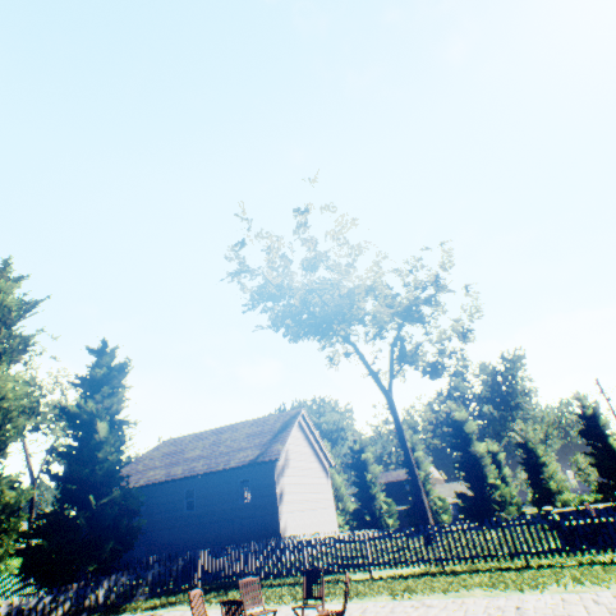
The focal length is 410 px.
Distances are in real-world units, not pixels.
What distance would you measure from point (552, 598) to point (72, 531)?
18.4 m

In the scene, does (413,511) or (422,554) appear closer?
(422,554)

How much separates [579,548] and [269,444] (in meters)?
21.7

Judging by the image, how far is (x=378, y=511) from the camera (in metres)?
44.8

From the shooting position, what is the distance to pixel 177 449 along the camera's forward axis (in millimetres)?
37839

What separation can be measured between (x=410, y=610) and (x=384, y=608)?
30.0 inches

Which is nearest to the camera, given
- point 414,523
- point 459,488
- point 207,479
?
point 207,479

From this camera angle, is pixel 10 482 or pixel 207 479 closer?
pixel 10 482

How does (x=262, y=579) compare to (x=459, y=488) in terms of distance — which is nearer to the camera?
(x=262, y=579)

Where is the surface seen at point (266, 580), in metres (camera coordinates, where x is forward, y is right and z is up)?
(18.29, -1.90, -11.72)

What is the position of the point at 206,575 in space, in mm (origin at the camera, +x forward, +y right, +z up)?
(18577, -4595, -11816)

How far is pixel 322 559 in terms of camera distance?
55.3 feet

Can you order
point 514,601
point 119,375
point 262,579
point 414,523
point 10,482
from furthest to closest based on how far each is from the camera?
point 414,523 → point 119,375 → point 262,579 → point 10,482 → point 514,601

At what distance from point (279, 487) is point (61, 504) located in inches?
589

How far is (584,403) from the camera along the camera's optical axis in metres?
40.1

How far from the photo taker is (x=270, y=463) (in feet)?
98.8

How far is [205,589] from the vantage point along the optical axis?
17.3 m

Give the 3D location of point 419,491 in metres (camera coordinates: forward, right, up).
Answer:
(25.45, 6.46, -10.81)

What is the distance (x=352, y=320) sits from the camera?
3134 cm

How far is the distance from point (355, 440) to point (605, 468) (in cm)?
2229

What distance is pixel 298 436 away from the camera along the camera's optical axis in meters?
34.9

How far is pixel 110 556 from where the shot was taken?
1930 centimetres

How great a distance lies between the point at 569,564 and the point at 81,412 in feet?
68.1
